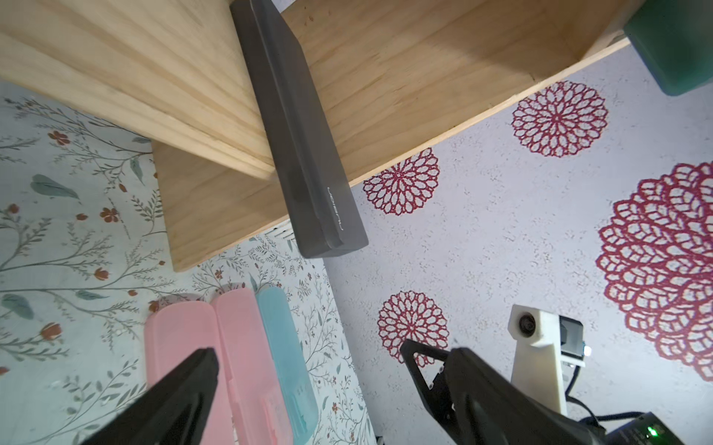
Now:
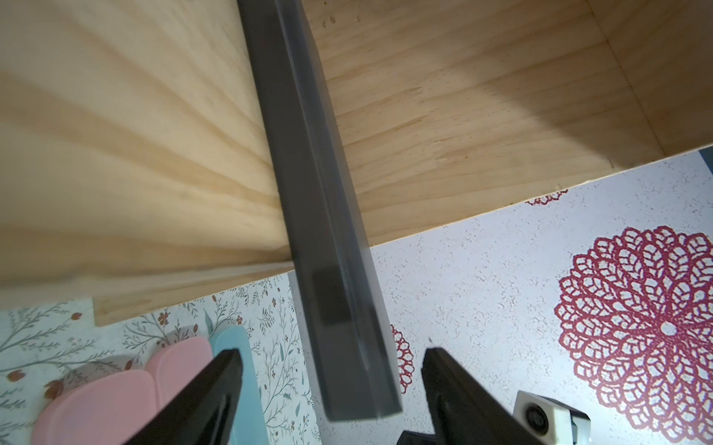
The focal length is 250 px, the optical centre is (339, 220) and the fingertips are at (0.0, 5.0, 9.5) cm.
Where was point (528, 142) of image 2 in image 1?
[464, 75]
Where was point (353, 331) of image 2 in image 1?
[311, 200]
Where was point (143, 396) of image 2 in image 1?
[209, 322]
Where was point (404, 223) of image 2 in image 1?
[373, 158]
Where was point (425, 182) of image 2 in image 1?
[386, 124]
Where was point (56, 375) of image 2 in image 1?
[154, 297]
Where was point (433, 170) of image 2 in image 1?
[393, 113]
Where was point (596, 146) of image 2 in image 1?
[519, 66]
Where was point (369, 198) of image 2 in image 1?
[346, 145]
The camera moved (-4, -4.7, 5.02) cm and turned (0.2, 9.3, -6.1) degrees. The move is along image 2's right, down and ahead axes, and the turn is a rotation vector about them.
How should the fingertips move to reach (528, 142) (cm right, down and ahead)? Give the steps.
Match in image 1: (464, 75)
Lens distortion: small
Without the rotation = (464, 75) rotated by (-0.2, -9.3, 6.1) degrees = (430, 97)
Disparity in x = 430 - 528 = -98 px
Pixels from centre = 430 - 339 = 91 px
Depth = (focal length * move right - pixels from centre * move ahead) / disparity = (250 * (-4) - 91 * 5.02) / (-98) = (-1000 - 456.82) / (-98) = -1456.82 / (-98) = 14.9 cm
Right of the camera ~ 11.3 cm
Down from the camera ~ -4.4 cm
From the fingertips = (right, down, depth) - fingertips = (11.3, -4.4, 14.9) - (0.0, 5.0, 9.5) = (11.3, -9.4, 5.4) cm
Between the fingers? no
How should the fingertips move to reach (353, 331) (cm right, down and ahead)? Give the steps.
Match in image 1: (311, 200)
Lens distortion: small
Without the rotation = (311, 200) rotated by (-0.2, -9.3, 6.1) degrees = (271, 195)
Disparity in y = 195 - 331 = -136 px
Pixels from centre = 195 - 220 = -25 px
Depth = (focal length * move down - pixels from centre * move ahead) / disparity = (250 * (-4.7) - (-25) * 5.02) / (-136) = (-1175 - (-125.5)) / (-136) = -1049.5 / (-136) = 7.7 cm
Right of the camera ~ 0.4 cm
Down from the camera ~ 3.3 cm
From the fingertips = (right, down, depth) - fingertips = (0.4, 3.3, 7.7) - (0.0, 5.0, 9.5) = (0.4, -1.7, -1.8) cm
Between the fingers? no
